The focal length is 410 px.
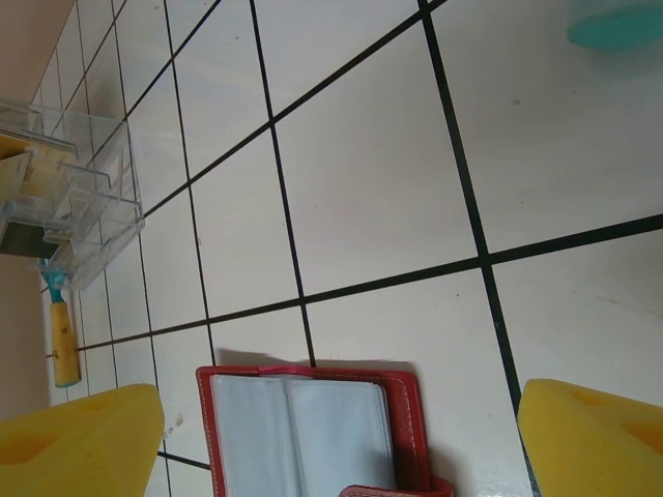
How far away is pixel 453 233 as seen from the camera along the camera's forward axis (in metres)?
0.153

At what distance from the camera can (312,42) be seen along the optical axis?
0.202 m

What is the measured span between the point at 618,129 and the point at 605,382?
74 mm

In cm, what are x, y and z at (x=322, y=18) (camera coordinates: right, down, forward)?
(-0.4, -11.4, 19.7)

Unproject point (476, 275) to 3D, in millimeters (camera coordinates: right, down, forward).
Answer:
(52, 8, 147)

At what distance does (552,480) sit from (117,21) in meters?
0.472

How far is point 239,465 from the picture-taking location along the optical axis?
238 mm

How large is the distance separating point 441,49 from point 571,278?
0.095 meters

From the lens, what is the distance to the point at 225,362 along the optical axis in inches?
10.48

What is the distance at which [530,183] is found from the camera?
13.3 cm

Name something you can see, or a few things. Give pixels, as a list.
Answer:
- clear box (83, 198)

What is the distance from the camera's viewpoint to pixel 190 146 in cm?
29.2

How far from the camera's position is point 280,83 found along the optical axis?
220mm

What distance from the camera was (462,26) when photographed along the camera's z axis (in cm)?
14.8

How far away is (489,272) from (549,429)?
0.231ft

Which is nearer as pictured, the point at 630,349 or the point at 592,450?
the point at 592,450

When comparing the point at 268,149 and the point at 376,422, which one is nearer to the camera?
the point at 376,422

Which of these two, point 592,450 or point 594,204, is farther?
point 594,204
